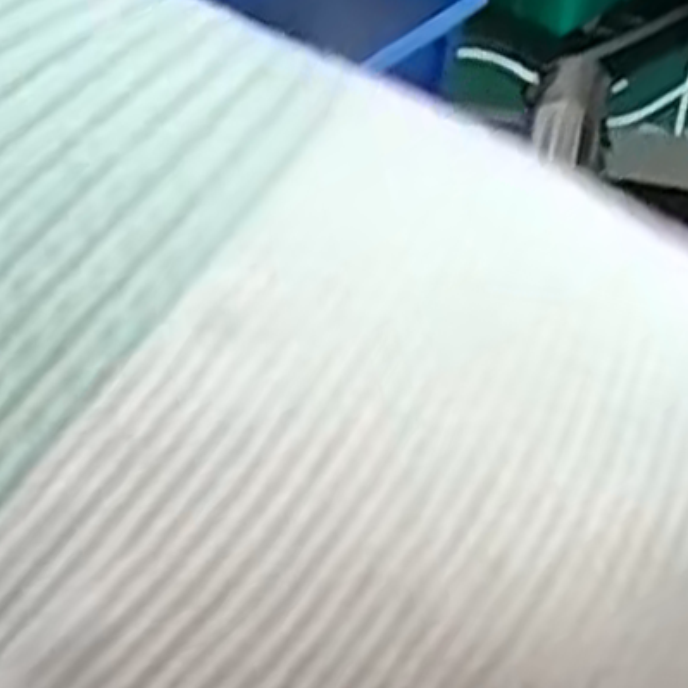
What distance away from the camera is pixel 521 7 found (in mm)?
566

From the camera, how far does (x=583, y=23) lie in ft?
1.925

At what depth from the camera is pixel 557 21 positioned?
1.881 feet

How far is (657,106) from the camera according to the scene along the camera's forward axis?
0.542 metres
